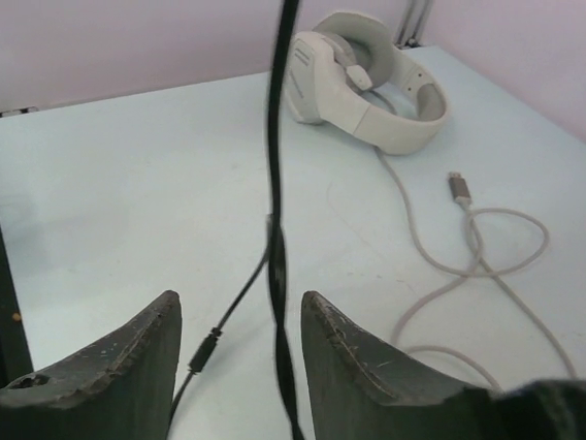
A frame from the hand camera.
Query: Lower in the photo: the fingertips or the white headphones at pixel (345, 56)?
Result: the fingertips
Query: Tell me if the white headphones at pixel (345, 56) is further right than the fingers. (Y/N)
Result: Y
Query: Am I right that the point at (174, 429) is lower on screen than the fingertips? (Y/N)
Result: Y
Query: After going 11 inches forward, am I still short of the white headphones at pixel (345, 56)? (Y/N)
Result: Y
